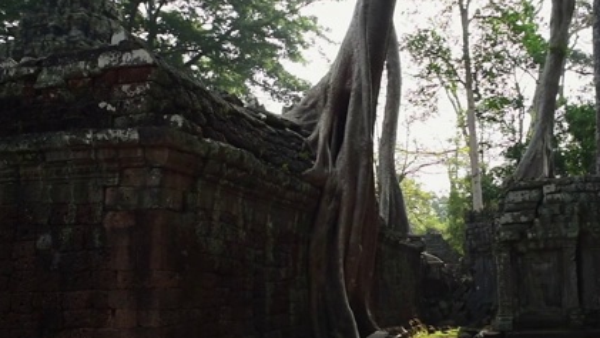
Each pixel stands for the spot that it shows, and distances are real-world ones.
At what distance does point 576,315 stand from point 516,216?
1.75m

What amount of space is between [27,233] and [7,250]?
0.65ft

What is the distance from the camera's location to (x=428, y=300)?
14.6 metres

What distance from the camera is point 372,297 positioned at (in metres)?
9.84

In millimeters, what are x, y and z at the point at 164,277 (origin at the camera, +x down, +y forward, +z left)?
(742, 4312, 919)

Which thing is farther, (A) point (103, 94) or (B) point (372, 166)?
(B) point (372, 166)

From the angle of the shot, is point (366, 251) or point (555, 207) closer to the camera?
point (366, 251)

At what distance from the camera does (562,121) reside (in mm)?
16878

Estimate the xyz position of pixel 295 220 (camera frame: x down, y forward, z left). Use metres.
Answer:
(0.54, 6.46, 0.04)

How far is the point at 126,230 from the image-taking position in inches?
172

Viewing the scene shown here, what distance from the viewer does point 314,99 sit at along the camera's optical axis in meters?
8.26

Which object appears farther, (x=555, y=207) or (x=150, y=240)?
(x=555, y=207)

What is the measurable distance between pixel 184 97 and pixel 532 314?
22.2 ft

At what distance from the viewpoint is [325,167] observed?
22.9 ft

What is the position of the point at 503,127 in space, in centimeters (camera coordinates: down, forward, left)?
(-130, 1873, -644)

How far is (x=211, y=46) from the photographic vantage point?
17.0m

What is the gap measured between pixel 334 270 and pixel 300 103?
2.70m

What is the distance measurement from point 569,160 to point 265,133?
1242 cm

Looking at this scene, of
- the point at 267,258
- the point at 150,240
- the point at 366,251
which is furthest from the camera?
the point at 366,251

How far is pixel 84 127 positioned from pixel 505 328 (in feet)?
23.0

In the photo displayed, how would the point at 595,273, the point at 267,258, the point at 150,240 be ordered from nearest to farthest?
the point at 150,240, the point at 267,258, the point at 595,273

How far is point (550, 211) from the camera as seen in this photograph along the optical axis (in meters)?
9.34

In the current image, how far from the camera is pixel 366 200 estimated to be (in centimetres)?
710
